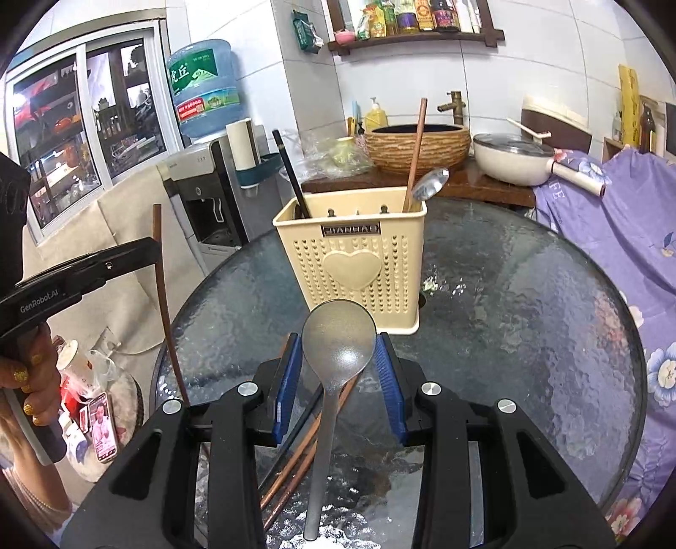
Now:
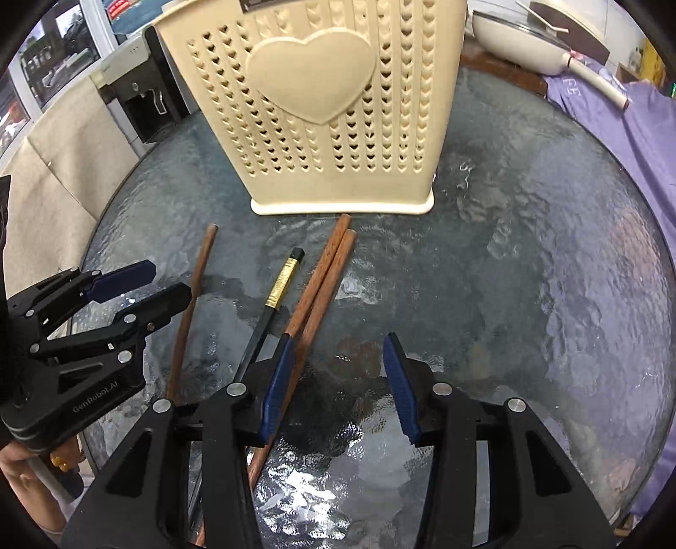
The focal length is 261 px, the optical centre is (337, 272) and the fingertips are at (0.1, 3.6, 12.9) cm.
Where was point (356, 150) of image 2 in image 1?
[374, 302]
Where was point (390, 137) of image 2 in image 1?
[390, 296]
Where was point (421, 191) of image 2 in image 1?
[409, 322]
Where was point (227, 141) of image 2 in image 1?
[307, 291]
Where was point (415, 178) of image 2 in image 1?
[405, 315]
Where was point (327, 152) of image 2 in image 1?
[359, 302]
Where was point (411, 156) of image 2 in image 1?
[402, 305]
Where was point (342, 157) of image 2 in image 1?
[366, 305]
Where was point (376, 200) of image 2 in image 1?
[385, 326]
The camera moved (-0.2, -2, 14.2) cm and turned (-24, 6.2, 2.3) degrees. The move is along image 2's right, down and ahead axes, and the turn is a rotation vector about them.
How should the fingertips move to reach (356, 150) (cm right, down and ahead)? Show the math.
In image 1: (374, 302)
Lens distortion: too large to triangulate
Depth by eye ≈ 13.2 cm
Right of the camera ≈ 1.1 cm
Down from the camera ≈ -6.7 cm
Offset = (right, down, depth) − fingertips = (1.1, -6.7, 13.2) − (0.1, 3.6, 12.9) = (1.0, -10.3, 0.3) cm
Would the fingertips close on that exact spot? no
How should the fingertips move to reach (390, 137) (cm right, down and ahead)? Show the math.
In image 1: (390, 296)
Lens distortion: too large to triangulate
Depth by eye ≈ 12.2 cm
Right of the camera ≈ 2.8 cm
Down from the camera ≈ -7.1 cm
Offset = (right, down, depth) − fingertips = (2.8, -7.1, 12.2) − (0.1, 3.6, 12.9) = (2.7, -10.7, -0.7) cm
Would the fingertips close on that exact spot? no
